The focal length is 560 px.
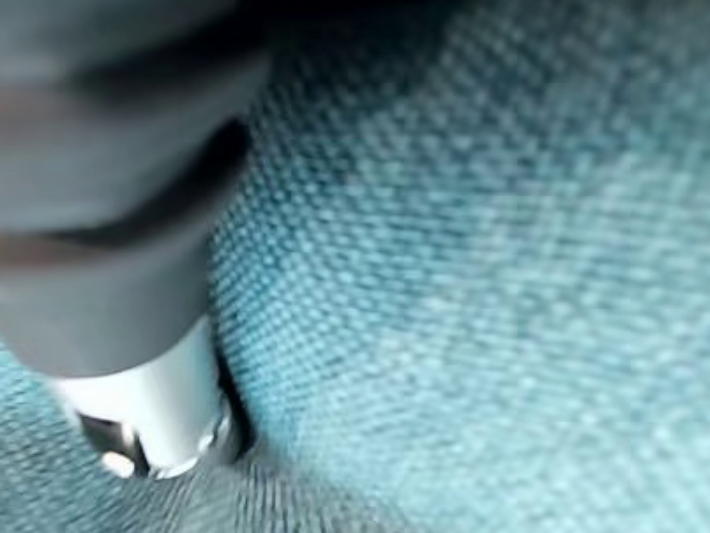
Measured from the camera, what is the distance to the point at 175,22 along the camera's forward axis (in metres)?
0.062

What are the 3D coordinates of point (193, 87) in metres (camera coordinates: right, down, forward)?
(-0.018, -0.020, 0.062)

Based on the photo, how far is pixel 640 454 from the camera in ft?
0.244

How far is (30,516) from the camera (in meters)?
0.088

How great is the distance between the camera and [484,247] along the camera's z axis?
6.7 cm

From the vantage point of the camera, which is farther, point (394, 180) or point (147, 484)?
point (147, 484)

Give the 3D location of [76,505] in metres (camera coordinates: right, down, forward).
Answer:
(-0.049, 0.042, 0.090)

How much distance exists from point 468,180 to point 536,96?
11mm

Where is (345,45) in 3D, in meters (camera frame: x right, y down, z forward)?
(-0.002, -0.028, 0.074)

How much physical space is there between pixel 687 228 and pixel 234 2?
5.6 centimetres

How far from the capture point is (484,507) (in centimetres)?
8.2

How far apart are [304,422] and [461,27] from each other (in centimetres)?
5.7

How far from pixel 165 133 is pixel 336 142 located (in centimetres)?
2.2

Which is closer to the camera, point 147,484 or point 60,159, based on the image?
point 60,159

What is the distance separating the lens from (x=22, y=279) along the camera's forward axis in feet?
0.222

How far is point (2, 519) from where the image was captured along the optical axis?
0.086 m

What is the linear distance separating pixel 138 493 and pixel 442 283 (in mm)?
68

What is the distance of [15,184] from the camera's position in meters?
0.064

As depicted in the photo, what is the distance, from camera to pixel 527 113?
66 mm
